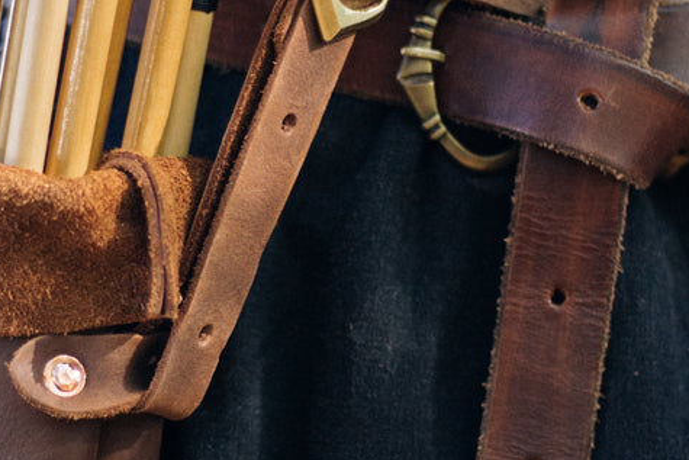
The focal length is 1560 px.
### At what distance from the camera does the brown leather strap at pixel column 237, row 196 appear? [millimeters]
388 mm

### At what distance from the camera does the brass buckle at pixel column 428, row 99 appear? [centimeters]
42 cm

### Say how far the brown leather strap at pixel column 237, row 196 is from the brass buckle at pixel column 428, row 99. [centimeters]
7 cm

